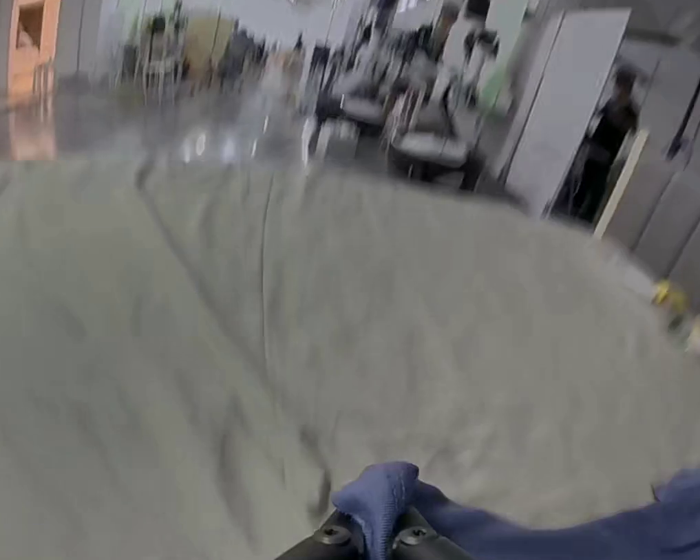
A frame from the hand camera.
Input: How far back from the lens is the spot at pixel (433, 365) in centimeters?
Output: 42.4
Input: Let me know whether the spot at pixel (351, 276) is farther from the camera than 24 cm. True or false?
Output: true
Input: Who's closer to the camera, the spot at pixel (425, 314) or the spot at pixel (462, 503)?
Output: spot at pixel (462, 503)
Input: distance from the spot at pixel (213, 478) to the spot at pixel (425, 314) in centimeters?
Output: 34.0
Input: Estimate the camera's range to the spot at pixel (469, 305). Measure in centimeters.
Output: 55.9
Input: So how far away from us is the spot at pixel (336, 1) in this picture in centimeters?
Output: 554.9
